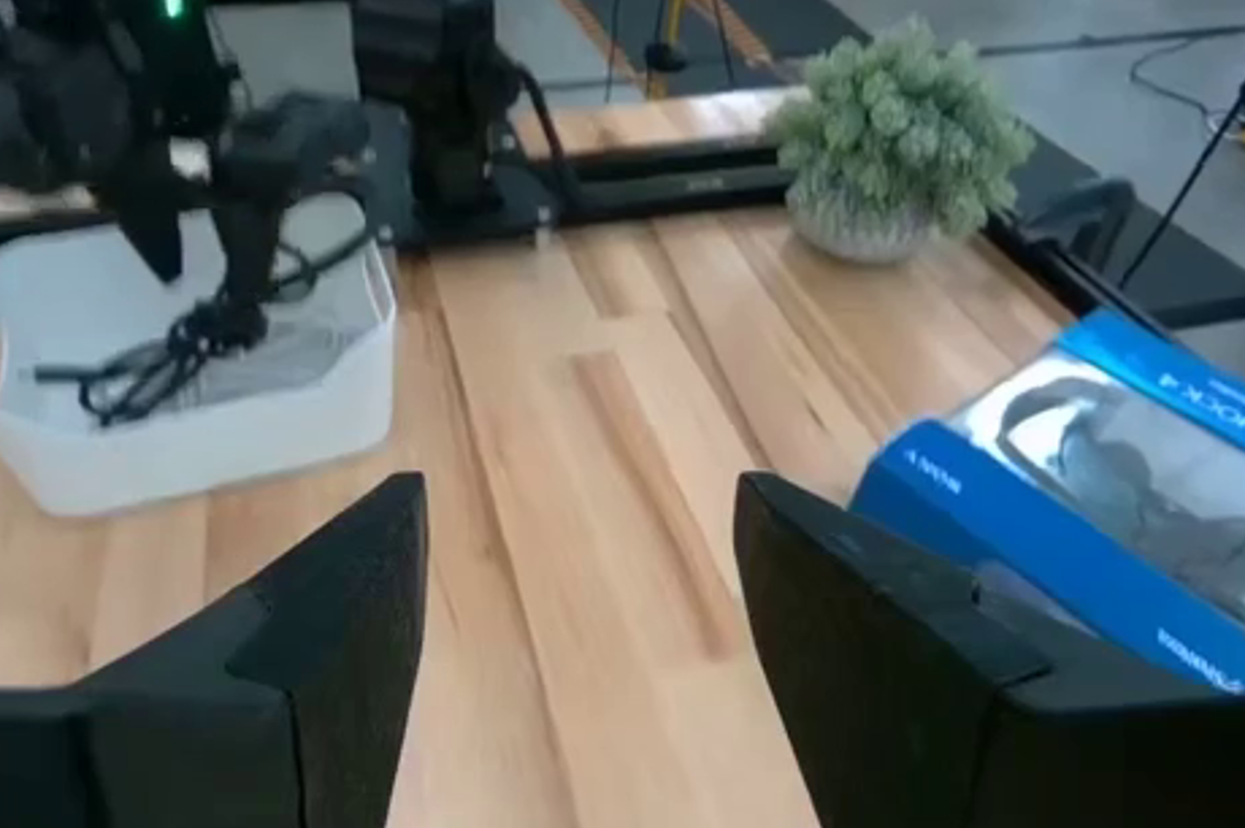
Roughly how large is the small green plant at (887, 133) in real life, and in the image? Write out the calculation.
Physical size ≈ 13.8 cm
Opposite edges: (831, 52), (957, 234)
Size in pixels = √((957 − 831)² + (234 − 52)²) = 221 px
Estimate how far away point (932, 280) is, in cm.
57.6
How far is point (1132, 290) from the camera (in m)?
1.969
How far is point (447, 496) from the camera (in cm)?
43.9
